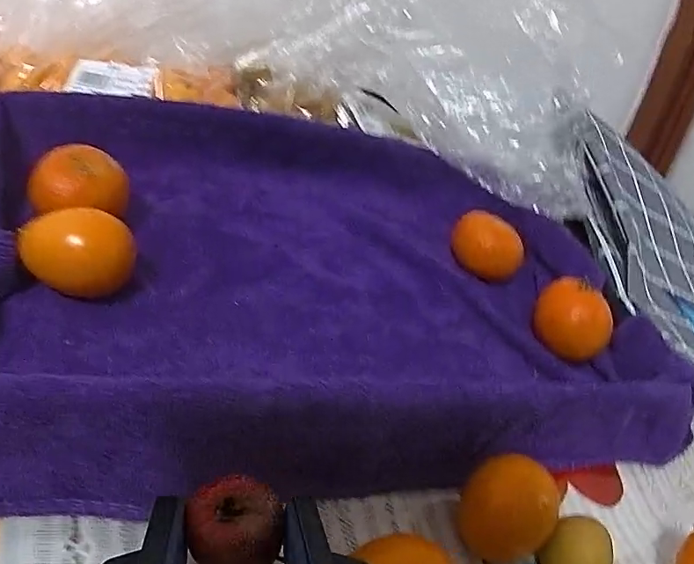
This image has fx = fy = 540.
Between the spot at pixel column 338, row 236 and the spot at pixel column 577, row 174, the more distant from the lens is the spot at pixel column 577, row 174.
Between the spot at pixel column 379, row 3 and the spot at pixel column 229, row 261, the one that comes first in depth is the spot at pixel column 229, row 261.
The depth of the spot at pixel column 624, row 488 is 213 mm.
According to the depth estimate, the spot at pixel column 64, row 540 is 112 mm from the camera.
